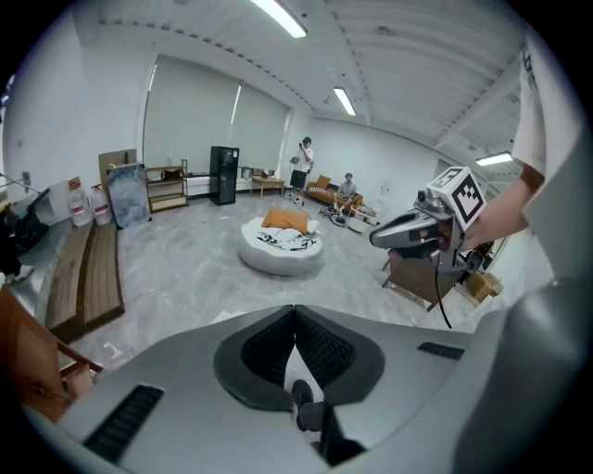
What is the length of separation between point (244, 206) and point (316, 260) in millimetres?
1880

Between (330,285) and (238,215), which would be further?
(238,215)

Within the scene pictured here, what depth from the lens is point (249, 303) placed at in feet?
3.252

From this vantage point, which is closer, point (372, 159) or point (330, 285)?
point (330, 285)

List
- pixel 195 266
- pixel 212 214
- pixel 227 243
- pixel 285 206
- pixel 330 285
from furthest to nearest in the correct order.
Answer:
pixel 285 206 → pixel 212 214 → pixel 227 243 → pixel 330 285 → pixel 195 266

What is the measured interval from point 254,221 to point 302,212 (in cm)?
164.8

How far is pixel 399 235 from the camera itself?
0.598 feet

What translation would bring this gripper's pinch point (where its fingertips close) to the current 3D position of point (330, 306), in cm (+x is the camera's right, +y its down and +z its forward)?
(32.4, 55.6, 101.9)

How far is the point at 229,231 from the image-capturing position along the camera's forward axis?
1.742m

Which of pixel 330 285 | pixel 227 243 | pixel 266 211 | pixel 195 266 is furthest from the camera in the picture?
pixel 266 211

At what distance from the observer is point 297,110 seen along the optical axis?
3.221m

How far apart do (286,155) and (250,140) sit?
1.294 m

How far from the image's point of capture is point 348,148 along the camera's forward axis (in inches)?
141.93

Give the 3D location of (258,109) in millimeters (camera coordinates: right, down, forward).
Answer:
(-792, -3037, 2556)

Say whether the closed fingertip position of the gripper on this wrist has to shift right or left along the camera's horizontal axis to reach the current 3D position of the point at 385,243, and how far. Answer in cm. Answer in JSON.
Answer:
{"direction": "right", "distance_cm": 14.1}

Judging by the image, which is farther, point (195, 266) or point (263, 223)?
point (263, 223)

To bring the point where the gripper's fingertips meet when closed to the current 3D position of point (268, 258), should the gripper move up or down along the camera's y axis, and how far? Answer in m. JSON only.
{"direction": "down", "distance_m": 0.133}

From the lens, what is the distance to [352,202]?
11.719ft

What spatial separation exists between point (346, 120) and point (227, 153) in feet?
11.965

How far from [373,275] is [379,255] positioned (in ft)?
2.243

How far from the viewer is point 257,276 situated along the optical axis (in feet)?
4.081

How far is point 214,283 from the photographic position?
3.416ft

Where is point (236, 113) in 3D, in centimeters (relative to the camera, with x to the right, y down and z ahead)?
(-118.3, -264.9, 225.4)

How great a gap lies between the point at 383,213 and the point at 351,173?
1.516 metres

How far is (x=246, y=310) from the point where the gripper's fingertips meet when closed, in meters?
1.017

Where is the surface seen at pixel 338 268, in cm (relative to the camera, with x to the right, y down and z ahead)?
(56.5, 37.3, 164.2)

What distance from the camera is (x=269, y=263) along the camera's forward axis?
1.226 meters
